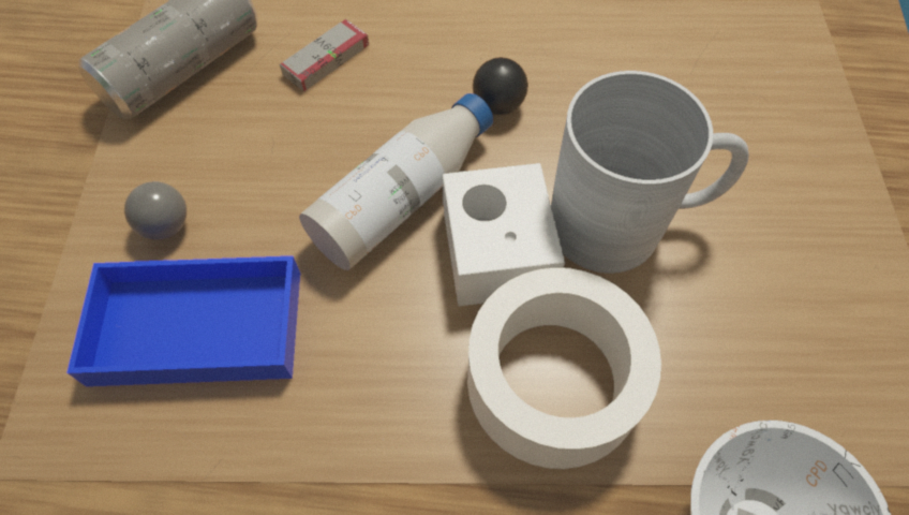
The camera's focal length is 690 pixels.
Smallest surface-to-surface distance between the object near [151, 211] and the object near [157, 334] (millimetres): 23
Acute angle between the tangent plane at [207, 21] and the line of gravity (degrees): 40
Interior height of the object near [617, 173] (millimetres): 101
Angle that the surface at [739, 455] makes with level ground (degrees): 60
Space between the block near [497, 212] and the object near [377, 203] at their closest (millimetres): 6
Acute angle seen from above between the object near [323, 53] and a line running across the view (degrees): 47
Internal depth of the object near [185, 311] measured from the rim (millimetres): 22
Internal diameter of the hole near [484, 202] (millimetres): 29
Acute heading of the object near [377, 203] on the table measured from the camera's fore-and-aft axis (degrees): 42
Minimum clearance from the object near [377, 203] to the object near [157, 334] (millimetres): 21
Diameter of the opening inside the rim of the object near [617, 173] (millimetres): 79
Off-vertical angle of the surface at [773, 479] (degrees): 38
